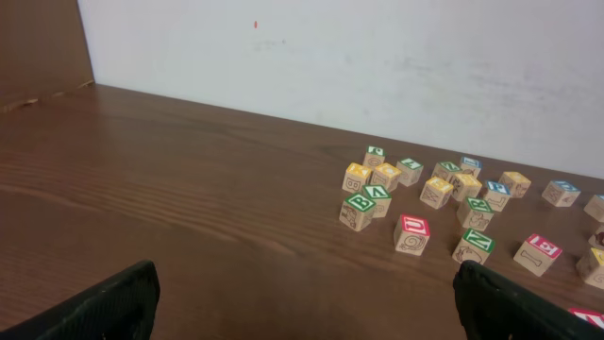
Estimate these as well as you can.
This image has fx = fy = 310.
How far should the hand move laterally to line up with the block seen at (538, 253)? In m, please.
0.258 metres to the right

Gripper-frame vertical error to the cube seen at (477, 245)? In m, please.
0.143 metres down

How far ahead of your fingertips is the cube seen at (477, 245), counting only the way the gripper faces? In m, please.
0.188 metres

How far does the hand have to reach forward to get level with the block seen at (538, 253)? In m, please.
0.190 metres

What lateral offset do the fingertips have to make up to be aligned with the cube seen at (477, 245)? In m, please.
0.186 metres to the right

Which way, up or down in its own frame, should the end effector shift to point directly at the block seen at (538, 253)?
down

